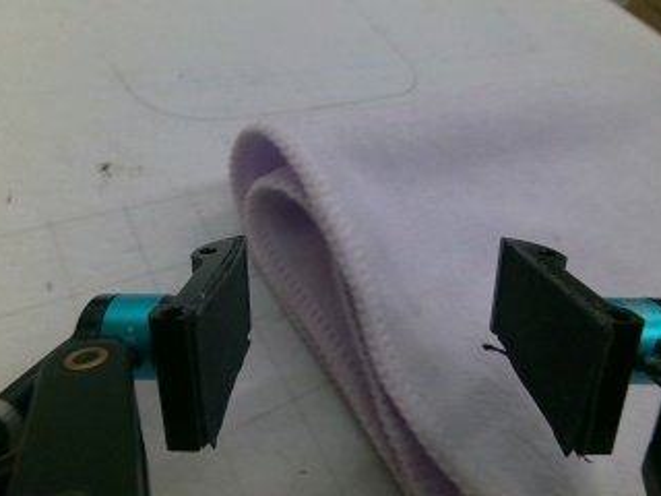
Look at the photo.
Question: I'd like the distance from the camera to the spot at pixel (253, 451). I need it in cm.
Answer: 10.3cm.

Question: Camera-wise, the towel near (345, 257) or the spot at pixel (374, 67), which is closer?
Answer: The towel near (345, 257).

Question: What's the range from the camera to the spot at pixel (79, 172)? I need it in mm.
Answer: 136mm.

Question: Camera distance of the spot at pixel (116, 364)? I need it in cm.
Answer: 6.4cm.

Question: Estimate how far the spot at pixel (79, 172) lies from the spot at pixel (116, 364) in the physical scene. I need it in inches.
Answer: 3.7in.

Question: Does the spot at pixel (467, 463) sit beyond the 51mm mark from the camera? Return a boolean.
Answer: True

